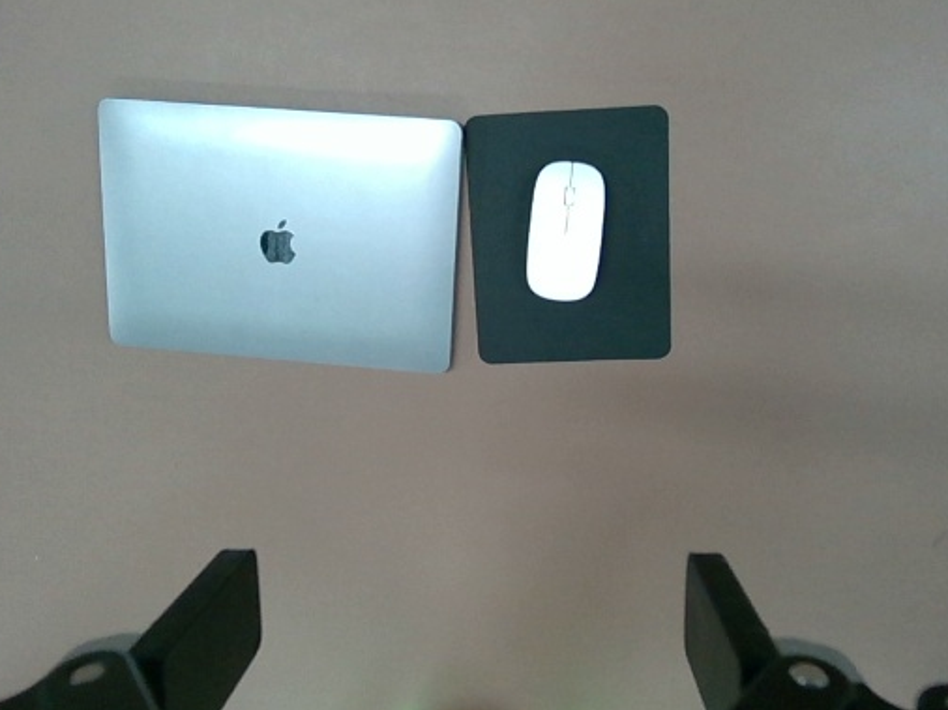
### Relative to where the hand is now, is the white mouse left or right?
right

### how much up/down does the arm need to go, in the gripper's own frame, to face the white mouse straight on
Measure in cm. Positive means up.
+12.1

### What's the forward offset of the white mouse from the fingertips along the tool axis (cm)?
42.8

